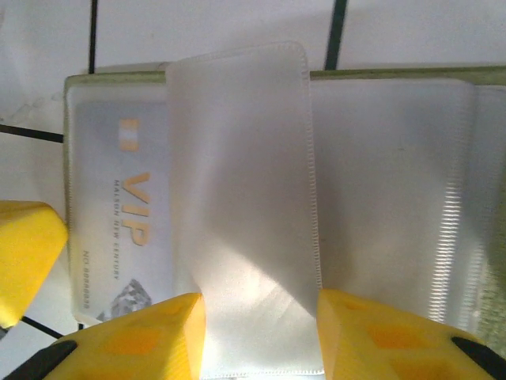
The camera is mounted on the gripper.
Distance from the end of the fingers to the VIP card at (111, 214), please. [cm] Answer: approximately 6.5 cm
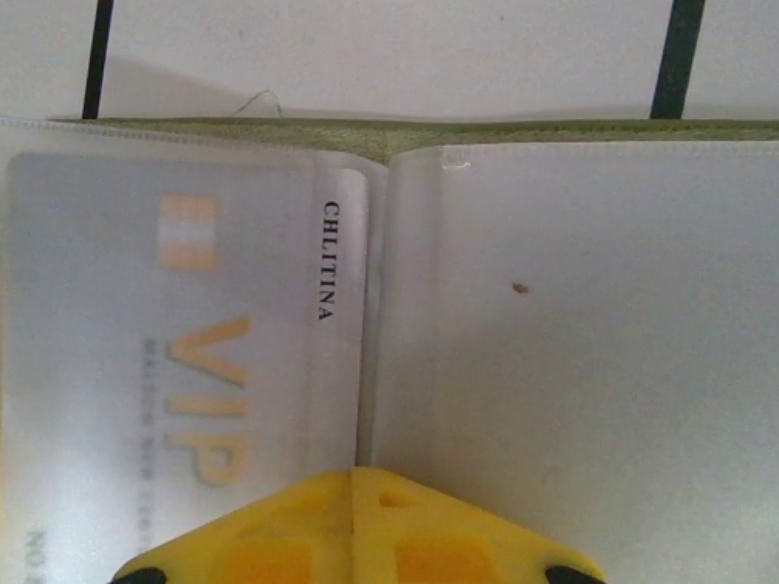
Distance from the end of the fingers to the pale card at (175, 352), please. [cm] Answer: approximately 3.5 cm
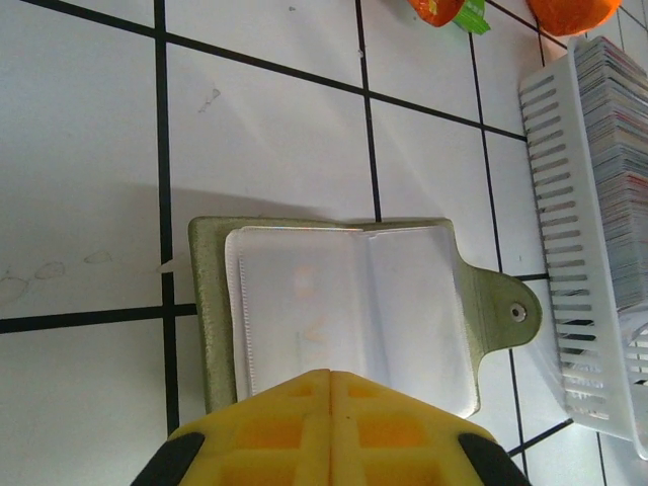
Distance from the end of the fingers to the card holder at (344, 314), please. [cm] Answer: approximately 6.7 cm
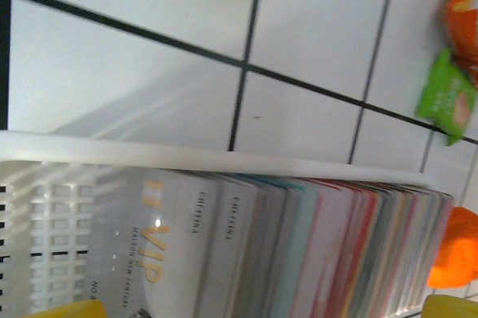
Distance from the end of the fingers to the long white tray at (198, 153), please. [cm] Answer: approximately 6.3 cm
